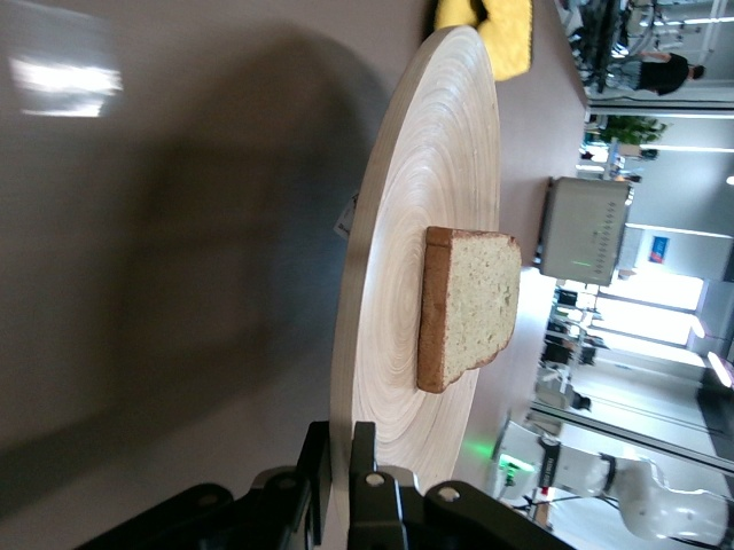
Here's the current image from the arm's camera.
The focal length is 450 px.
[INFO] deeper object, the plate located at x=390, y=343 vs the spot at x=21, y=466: plate located at x=390, y=343
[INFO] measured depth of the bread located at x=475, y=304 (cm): 30
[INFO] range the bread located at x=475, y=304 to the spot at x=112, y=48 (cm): 24
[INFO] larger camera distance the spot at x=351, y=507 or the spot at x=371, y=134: spot at x=371, y=134
